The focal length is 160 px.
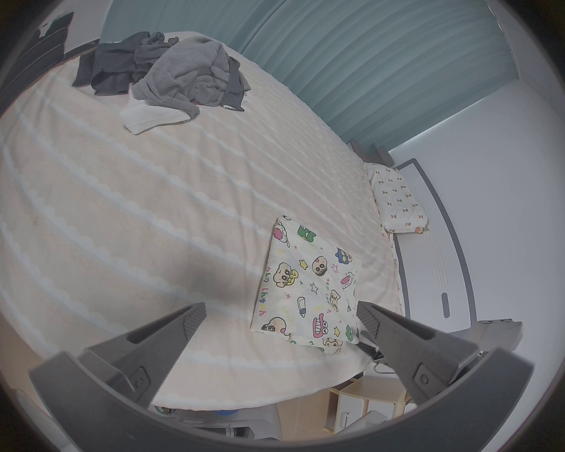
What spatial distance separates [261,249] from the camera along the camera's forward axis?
0.291 meters

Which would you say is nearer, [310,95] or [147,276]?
[147,276]

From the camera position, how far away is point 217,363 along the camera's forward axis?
0.551 ft

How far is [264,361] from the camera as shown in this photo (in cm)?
20.8

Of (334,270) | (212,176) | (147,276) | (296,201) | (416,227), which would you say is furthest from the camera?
(416,227)

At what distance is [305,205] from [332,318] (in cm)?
29.2

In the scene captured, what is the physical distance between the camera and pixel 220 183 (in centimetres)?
28.6

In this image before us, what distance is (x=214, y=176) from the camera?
0.929 feet

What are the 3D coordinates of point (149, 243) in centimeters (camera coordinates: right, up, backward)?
(-18.3, -2.3, -17.4)

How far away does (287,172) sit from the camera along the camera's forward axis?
1.460 ft

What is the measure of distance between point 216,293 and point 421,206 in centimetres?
142.4

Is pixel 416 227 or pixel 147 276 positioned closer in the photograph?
pixel 147 276

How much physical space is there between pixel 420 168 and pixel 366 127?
0.661 meters

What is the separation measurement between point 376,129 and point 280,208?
165.4 centimetres

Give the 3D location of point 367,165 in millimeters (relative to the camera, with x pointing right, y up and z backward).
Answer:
(713, 510, -1172)

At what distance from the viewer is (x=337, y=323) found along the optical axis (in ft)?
0.972

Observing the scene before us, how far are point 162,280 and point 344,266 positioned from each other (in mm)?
373

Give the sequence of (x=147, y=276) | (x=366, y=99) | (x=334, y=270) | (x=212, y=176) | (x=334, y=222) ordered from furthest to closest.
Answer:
(x=366, y=99), (x=334, y=222), (x=334, y=270), (x=212, y=176), (x=147, y=276)

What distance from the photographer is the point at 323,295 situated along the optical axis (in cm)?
30.8

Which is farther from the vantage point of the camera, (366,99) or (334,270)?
(366,99)

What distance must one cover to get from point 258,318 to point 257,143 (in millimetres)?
421

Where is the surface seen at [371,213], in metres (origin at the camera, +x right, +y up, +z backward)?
(0.529, 0.074, -0.855)

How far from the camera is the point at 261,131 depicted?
0.446 metres
